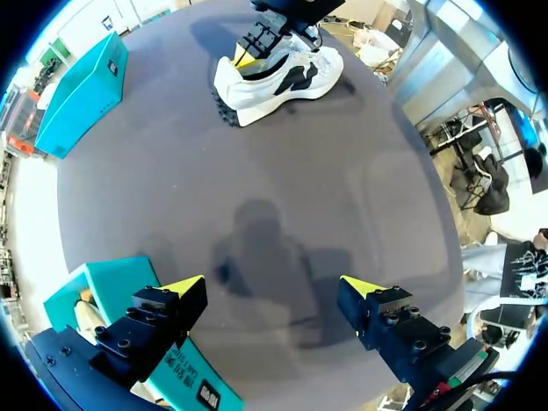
**Question:** What's the distance from my viewpoint to the sneaker at (279,77) in centimetres? Tell me briefly.
**Answer:** Estimated at 23.9 cm.

**Question:** What's the distance from my viewpoint to pixel (322,250) in centimetres? Tell me briefly.
**Answer:** Estimated at 27.8 cm.

**Question:** What's the distance from my viewpoint to pixel (188,85) in centimetres? Tell me briefly.
**Answer:** Estimated at 31.5 cm.

**Question:** What's the distance from my viewpoint to pixel (378,132) in centimetres? Tell me briefly.
**Answer:** Estimated at 32.1 cm.

**Question:** What's the distance from my viewpoint to pixel (155,226) in centimetres? Tell me briefly.
**Answer:** Estimated at 26.7 cm.

**Question:** What's the distance from my viewpoint to pixel (328,54) in centimetres? Tell me briefly.
**Answer:** Estimated at 25.0 cm.

**Question:** depth from camera for pixel (363,170)
Give it in centimetres. Answer in a sentence.
**Answer:** It's 30.4 cm away.

